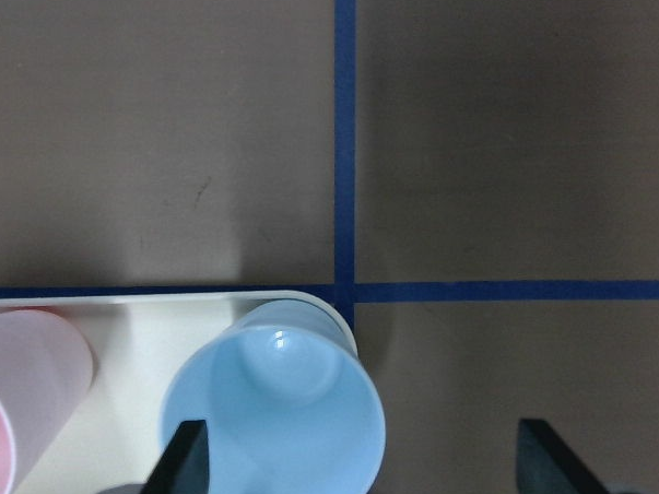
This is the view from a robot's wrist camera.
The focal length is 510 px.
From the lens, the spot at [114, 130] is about 24.1 centimetres away.
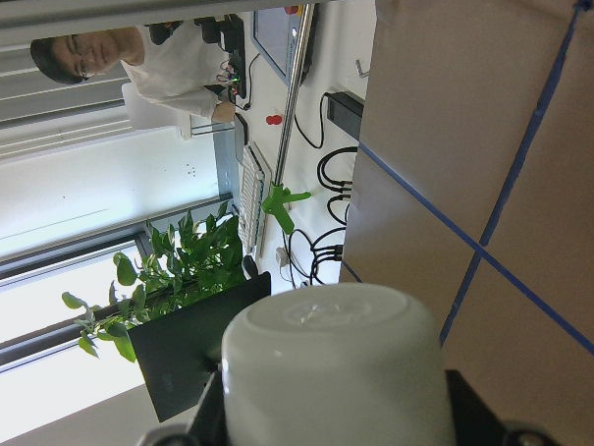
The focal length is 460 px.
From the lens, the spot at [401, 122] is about 55.9 centimetres away.
